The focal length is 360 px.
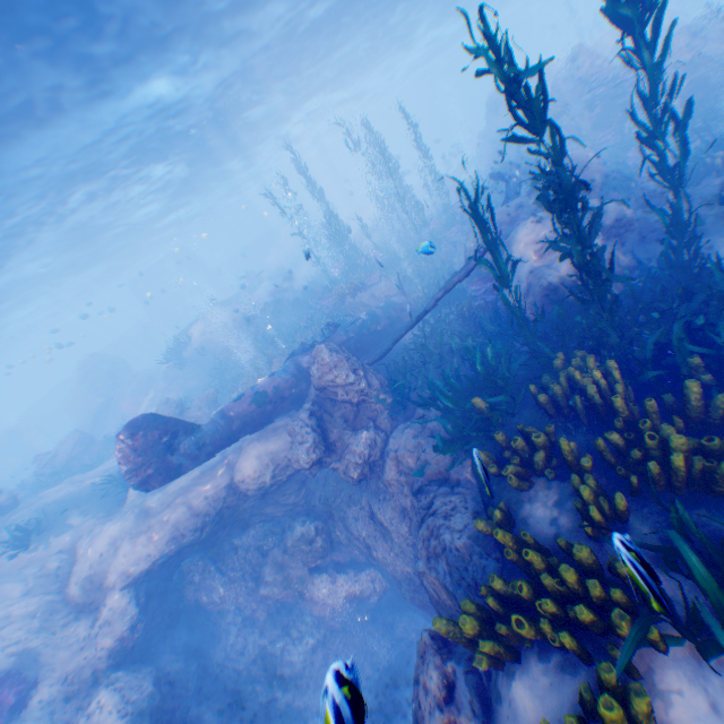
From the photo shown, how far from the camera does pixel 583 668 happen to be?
131 inches

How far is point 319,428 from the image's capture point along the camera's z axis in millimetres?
9547

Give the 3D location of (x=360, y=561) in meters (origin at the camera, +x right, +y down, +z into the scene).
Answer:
(-0.05, 6.45, 11.69)

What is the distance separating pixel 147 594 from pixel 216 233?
262 ft

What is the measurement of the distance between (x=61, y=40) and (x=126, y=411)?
2335 cm

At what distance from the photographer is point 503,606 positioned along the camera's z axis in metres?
3.96

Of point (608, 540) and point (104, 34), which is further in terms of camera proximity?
point (104, 34)

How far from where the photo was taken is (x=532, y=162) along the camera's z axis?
19.3m

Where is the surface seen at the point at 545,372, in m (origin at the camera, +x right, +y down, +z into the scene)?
(3.48, 0.20, 6.84)

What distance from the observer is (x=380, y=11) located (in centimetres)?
2295

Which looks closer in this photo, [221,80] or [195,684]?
[195,684]

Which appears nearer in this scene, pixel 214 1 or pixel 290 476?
pixel 290 476

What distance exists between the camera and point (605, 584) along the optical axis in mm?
3674

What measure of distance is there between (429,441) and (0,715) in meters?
11.9

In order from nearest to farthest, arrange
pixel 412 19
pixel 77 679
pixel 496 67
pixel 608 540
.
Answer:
pixel 608 540, pixel 496 67, pixel 77 679, pixel 412 19

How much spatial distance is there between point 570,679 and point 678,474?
229 centimetres

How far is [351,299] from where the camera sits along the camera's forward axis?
17125mm

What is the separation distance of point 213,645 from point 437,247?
20.0 meters

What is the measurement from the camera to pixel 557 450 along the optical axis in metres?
5.29

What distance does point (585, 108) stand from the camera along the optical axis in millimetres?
16078

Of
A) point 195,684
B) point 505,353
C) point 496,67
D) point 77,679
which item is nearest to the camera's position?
point 496,67

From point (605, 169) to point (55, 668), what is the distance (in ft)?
80.1

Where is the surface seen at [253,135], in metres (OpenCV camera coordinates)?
(-9.00, -18.89, 30.16)
